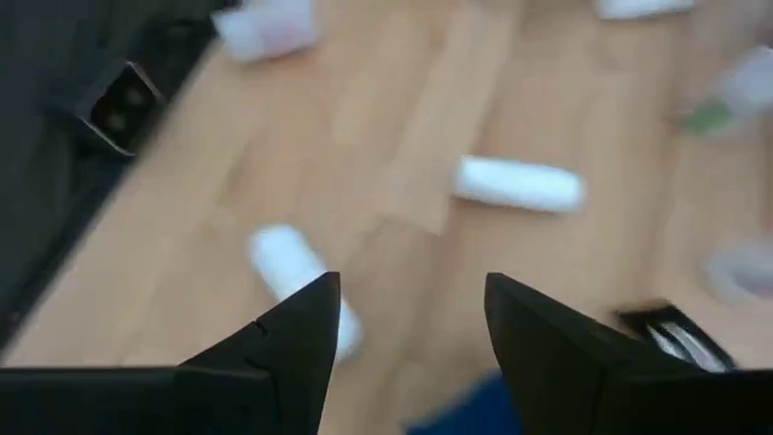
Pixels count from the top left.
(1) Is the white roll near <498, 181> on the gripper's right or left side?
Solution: Right
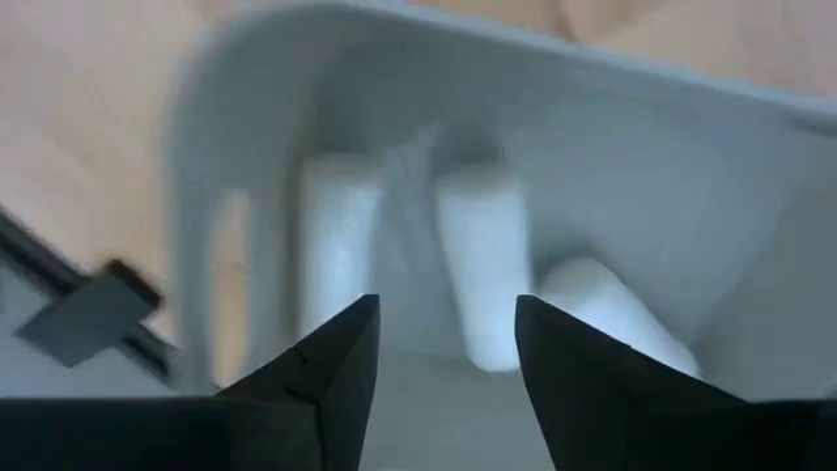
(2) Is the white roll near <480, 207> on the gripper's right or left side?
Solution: Right
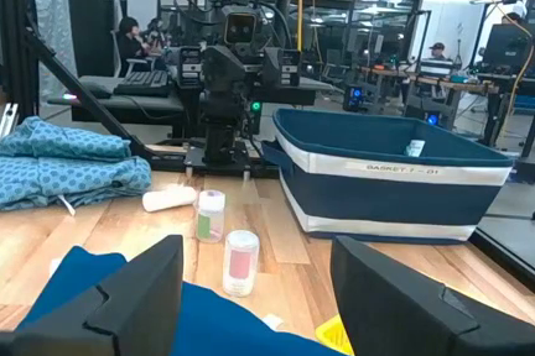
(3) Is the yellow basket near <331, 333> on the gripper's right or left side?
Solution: Right
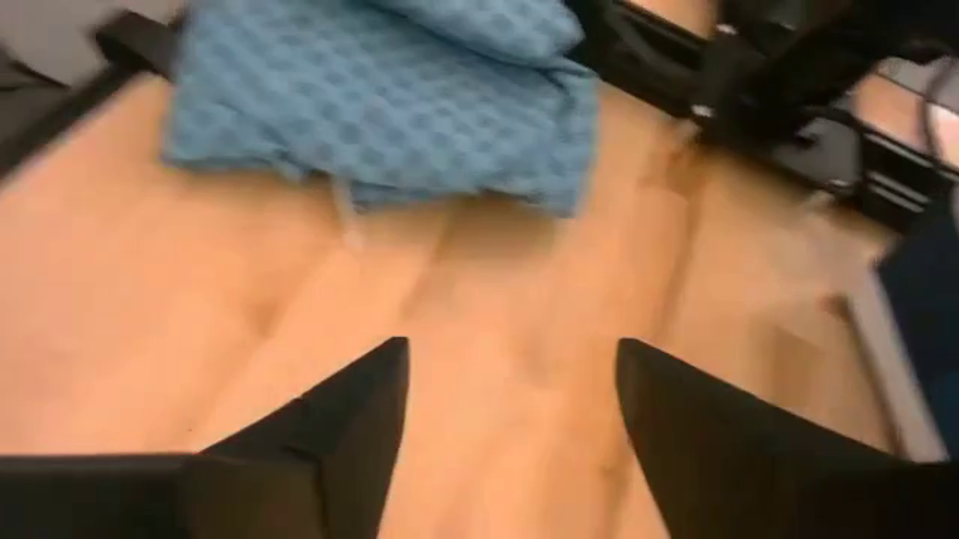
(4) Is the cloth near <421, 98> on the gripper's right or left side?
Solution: Left
